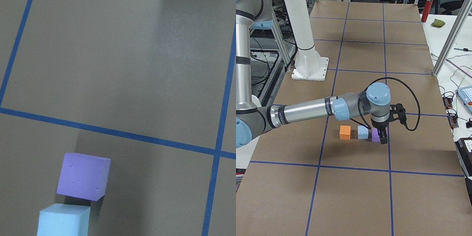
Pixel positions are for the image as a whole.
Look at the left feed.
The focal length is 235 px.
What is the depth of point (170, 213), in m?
0.389
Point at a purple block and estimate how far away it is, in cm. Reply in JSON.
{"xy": [84, 176], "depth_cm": 34.6}
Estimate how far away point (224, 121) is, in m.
0.407
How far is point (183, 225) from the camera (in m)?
0.385
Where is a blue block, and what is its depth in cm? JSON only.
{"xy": [62, 223], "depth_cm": 33.4}
